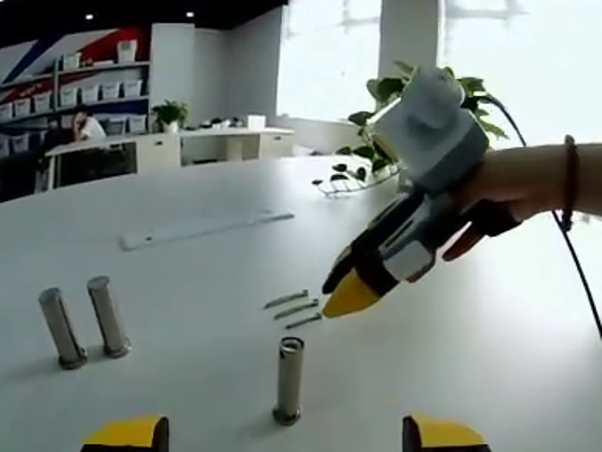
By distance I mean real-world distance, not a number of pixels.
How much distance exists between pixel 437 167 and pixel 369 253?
0.090 metres

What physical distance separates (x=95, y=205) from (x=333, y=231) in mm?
508

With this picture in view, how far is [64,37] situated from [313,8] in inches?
151.19

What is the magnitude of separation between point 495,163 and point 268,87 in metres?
4.729

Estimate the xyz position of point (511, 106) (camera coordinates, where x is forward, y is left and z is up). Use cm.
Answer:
(198.9, -158.2, 96.4)

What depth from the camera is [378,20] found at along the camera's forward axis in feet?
9.339

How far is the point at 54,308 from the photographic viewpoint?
18.1 cm

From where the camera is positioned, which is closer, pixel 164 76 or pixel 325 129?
pixel 325 129

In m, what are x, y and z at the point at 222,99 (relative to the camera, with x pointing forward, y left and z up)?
(5.313, 1.318, 2.235)

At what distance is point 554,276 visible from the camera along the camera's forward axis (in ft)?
1.483

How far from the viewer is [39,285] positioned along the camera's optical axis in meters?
0.299

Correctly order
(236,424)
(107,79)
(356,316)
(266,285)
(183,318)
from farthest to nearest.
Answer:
(107,79)
(266,285)
(356,316)
(183,318)
(236,424)

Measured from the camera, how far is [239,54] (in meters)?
4.943

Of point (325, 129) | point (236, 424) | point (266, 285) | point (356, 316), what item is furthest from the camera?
point (325, 129)

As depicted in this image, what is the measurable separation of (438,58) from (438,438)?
292.3cm

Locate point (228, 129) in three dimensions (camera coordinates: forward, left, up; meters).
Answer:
(3.346, 0.753, 1.051)

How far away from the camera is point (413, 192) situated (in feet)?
0.839

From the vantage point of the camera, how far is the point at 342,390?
0.698ft

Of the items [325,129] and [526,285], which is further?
[325,129]

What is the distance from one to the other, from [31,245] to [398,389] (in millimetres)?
556

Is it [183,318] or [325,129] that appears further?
[325,129]

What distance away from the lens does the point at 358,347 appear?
0.856ft

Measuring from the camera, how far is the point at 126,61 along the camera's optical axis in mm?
4144
